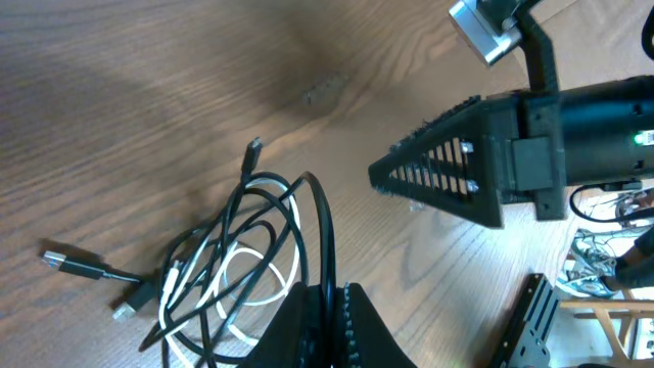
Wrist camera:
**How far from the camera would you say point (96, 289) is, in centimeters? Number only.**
25.5

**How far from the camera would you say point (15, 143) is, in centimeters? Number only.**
25.1

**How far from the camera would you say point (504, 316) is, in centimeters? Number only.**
49.3

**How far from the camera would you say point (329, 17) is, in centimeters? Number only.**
45.4

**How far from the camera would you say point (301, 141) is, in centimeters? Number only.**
38.4

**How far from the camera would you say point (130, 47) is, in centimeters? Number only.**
31.1

